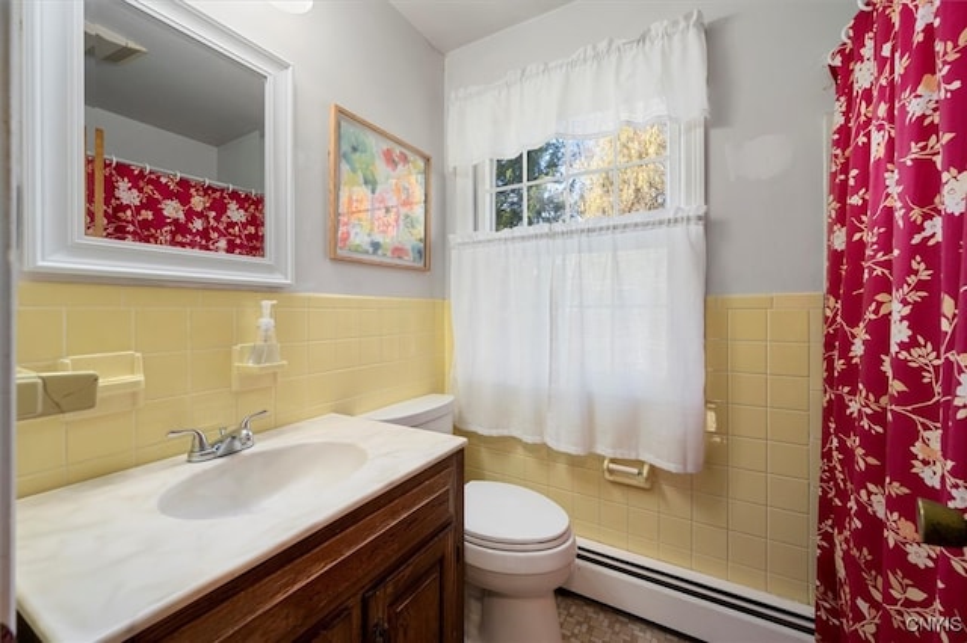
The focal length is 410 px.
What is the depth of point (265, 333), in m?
1.137
